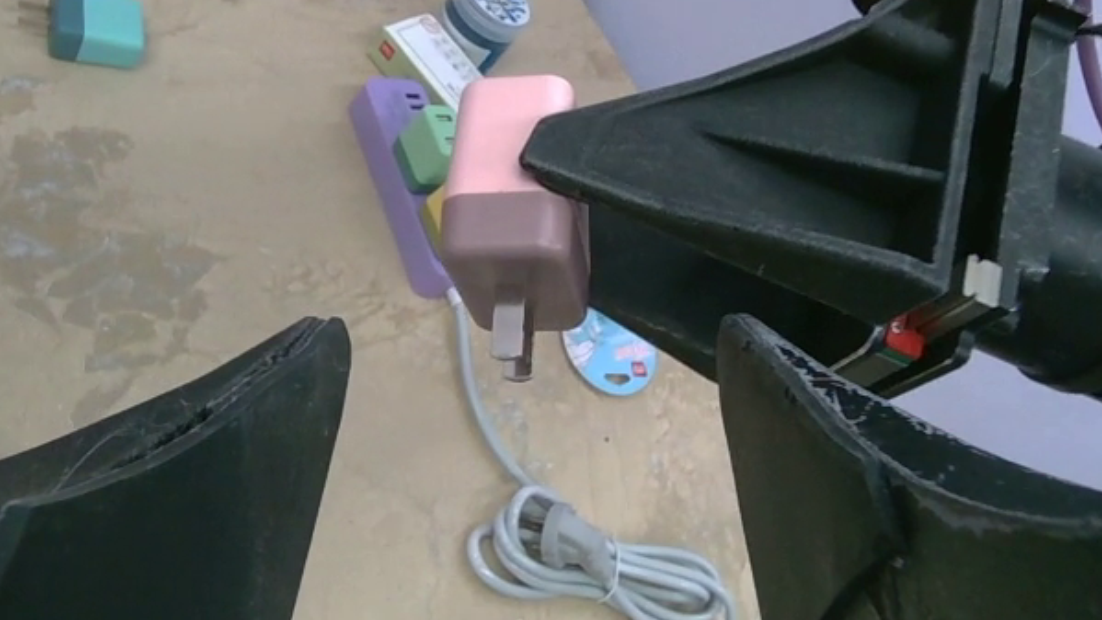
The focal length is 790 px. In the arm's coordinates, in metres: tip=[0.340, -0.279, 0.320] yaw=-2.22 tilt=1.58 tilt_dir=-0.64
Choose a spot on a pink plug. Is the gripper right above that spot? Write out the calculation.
Pink plug: pixel (512, 229)
Going straight down, the gripper lands at: (508, 352)
Offset right in the picture ~ -0.009 m
Offset up in the picture ~ 0.016 m
Picture right, in the arm's axes = (cos(yaw), sin(yaw)) = (cos(-2.22), sin(-2.22)) = (-0.605, -0.797)
Picture up, in the arm's axes = (-sin(yaw), cos(yaw)) = (0.797, -0.605)
Move = offset right * picture right + offset up * picture up = -0.009 * (-0.605, -0.797) + 0.016 * (0.797, -0.605) = (0.018, -0.003) m
New position = tip + move = (0.340, -0.279) + (0.018, -0.003) = (0.358, -0.282) m
Distance to move = sqrt(0.018**2 + (-0.003)**2) = 0.018 m
Lined up (within 0.02 m)? 0.018 < 0.02, so yes
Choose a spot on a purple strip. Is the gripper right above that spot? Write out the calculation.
Purple strip: pixel (383, 109)
Going straight down, the gripper lands at: (508, 352)
Offset right in the picture ~ 0.032 m, after correcting for the viewing angle (in raw pixels, the point is left of the landing spot)
Offset up in the picture ~ 0.335 m
Picture right, in the arm's axes = (cos(yaw), sin(yaw)) = (cos(-2.22), sin(-2.22)) = (-0.605, -0.797)
Picture up, in the arm's axes = (-sin(yaw), cos(yaw)) = (0.797, -0.605)
Move = offset right * picture right + offset up * picture up = 0.032 * (-0.605, -0.797) + 0.335 * (0.797, -0.605) = (0.248, -0.228) m
New position = tip + move = (0.340, -0.279) + (0.248, -0.228) = (0.588, -0.507) m
Distance to move = sqrt(0.248**2 + (-0.228)**2) = 0.337 m
Lined up (within 0.02 m)? 0.337 >= 0.02, so no
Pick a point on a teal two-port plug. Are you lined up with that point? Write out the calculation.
Teal two-port plug: pixel (96, 17)
Going straight down, the gripper lands at: (508, 352)
Offset right in the picture ~ -0.142 m
Offset up in the picture ~ 0.303 m
Picture right, in the arm's axes = (cos(yaw), sin(yaw)) = (cos(-2.22), sin(-2.22)) = (-0.605, -0.797)
Picture up, in the arm's axes = (-sin(yaw), cos(yaw)) = (0.797, -0.605)
Move = offset right * picture right + offset up * picture up = -0.142 * (-0.605, -0.797) + 0.303 * (0.797, -0.605) = (0.327, -0.070) m
New position = tip + move = (0.340, -0.279) + (0.327, -0.070) = (0.667, -0.349) m
Distance to move = sqrt(0.327**2 + (-0.070)**2) = 0.334 m
Lined up (within 0.02 m)? 0.334 >= 0.02, so no
